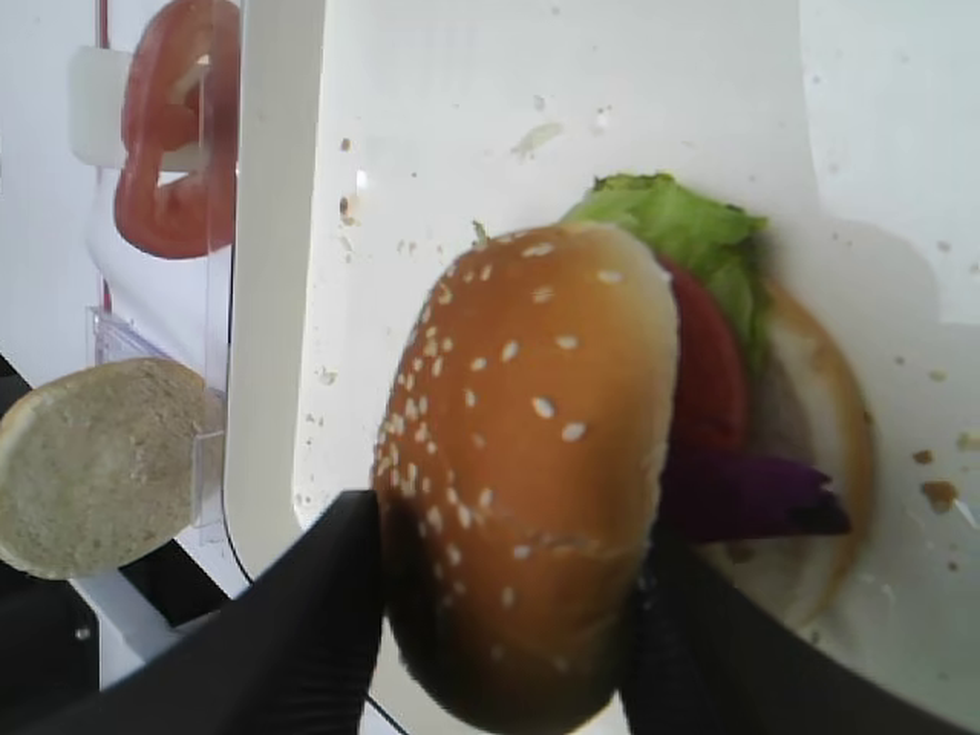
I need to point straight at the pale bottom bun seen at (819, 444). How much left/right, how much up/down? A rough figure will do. Go 59 millimetres right and 7 millimetres up.
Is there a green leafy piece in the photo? Yes, there is.
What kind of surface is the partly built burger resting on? It is resting on a white surface scattered with crumbs.
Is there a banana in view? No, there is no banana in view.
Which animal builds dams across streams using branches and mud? The beaver
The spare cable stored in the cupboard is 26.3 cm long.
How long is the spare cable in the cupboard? The spare cable is 26.3 cm long.
